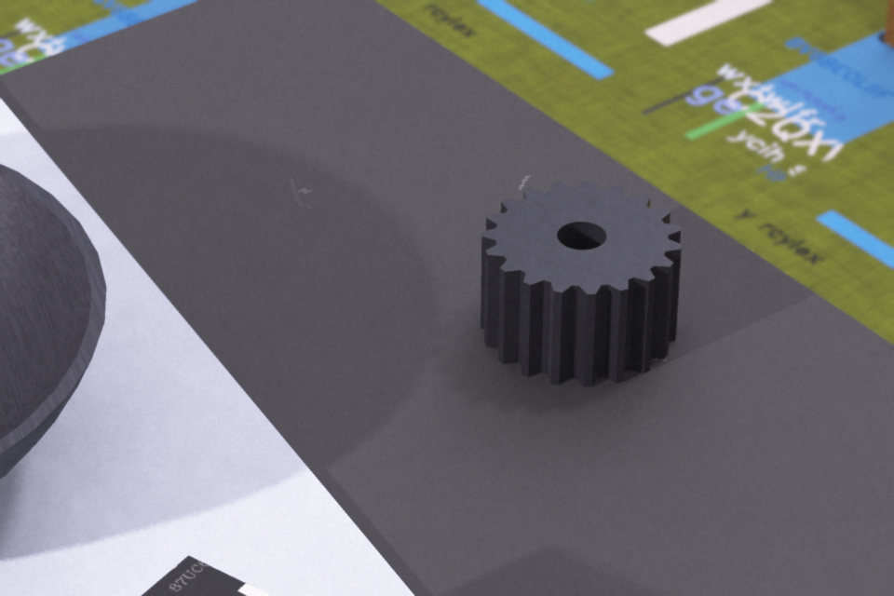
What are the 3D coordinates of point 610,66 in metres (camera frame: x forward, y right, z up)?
(2.271, 0.122, 0.172)

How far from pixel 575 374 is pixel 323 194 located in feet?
0.288

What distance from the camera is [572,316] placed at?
24.72 inches

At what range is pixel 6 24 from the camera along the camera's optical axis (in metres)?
2.317

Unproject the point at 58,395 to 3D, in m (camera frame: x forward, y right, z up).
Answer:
(0.572, -0.073, -0.018)

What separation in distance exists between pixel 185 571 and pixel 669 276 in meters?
0.144

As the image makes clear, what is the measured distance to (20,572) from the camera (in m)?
0.584

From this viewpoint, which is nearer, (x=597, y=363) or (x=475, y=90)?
(x=597, y=363)

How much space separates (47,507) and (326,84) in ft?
0.552

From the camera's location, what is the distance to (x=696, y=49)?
229.1cm

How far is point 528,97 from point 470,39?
92mm

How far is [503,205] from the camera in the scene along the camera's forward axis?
647 mm

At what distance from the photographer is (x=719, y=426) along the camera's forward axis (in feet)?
2.049

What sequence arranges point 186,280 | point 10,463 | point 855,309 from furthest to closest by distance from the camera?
point 855,309 > point 186,280 > point 10,463

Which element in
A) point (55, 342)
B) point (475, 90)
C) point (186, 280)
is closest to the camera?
point (55, 342)

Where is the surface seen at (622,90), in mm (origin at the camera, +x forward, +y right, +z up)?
(2244, 129, 152)

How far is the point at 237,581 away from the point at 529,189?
152 millimetres

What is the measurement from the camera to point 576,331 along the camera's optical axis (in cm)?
63.0

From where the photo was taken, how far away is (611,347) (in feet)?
2.073

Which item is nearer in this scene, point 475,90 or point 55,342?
point 55,342

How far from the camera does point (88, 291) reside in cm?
60.1

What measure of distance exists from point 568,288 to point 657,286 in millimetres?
21
